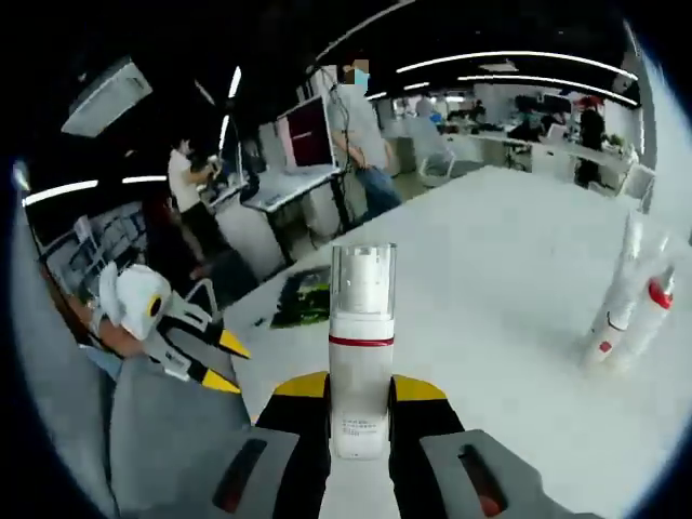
In camera coordinates, the surface at column 371, row 381 has a depth of 3.6 inches.
Relative to the camera, the surface at column 223, row 291 sits at a depth of 45.6 inches.
The Euclidean distance from the surface at column 410, row 242 to the surface at column 338, row 396 measures 16.2 inches.
The depth of the surface at column 457, row 266 is 14.8 inches.
